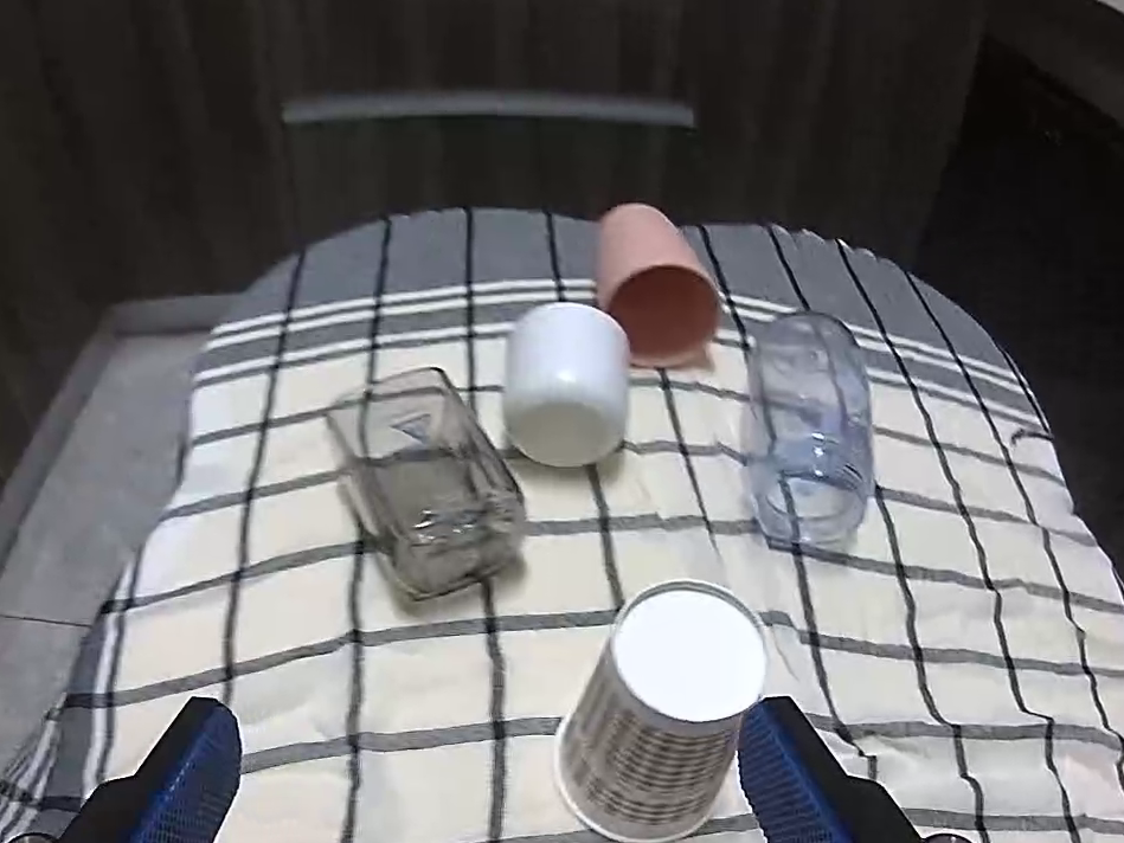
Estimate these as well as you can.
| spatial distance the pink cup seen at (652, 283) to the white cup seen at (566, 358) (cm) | 10.9 |
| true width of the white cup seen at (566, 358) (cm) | 6.2 |
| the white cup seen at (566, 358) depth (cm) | 34.8 |
